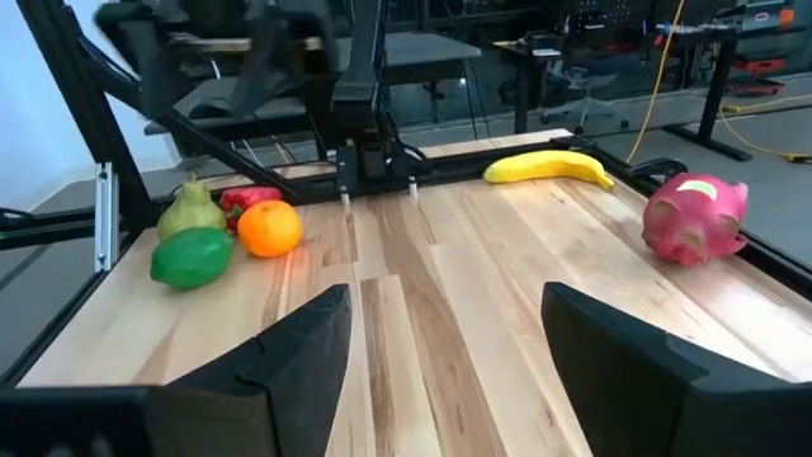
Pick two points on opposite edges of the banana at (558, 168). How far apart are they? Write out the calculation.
Real span ~ 16.5 cm
Edge pixels: (492, 165), (604, 171)
Apparent span = sqrt((604 - 492)**2 + (171 - 165)**2) = 112 px
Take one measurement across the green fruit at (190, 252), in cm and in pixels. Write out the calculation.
Real span ~ 6.7 cm
Edge pixels: (190, 229), (190, 288)
Apparent span = 288 - 229 = 59 px
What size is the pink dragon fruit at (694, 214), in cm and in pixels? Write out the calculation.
Real span ~ 9.1 cm
Edge pixels: (693, 265), (695, 174)
Apparent span = sqrt((695 - 693)**2 + (265 - 174)**2) = 91 px
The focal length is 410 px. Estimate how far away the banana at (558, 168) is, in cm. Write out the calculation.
Depth = focal length * real span / apparent span = 410 * 16.5 / 112 = 60.4 cm
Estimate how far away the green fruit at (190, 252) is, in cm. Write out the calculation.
Depth = focal length * real span / apparent span = 410 * 6.7 / 59 = 46.6 cm
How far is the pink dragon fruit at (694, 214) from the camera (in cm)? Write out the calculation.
Depth = focal length * real span / apparent span = 410 * 9.1 / 91 = 41.0 cm
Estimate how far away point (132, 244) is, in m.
0.571
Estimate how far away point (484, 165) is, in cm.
67.7
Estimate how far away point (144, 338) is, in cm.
40.3
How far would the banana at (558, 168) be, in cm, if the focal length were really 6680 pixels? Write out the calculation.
Depth = focal length * real span / apparent span = 6680 * 16.5 / 112 = 984.1 cm
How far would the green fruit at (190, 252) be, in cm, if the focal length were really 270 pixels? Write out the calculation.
Depth = focal length * real span / apparent span = 270 * 6.7 / 59 = 30.7 cm
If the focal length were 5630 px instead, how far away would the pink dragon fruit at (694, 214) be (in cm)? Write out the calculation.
Depth = focal length * real span / apparent span = 5630 * 9.1 / 91 = 563.0 cm
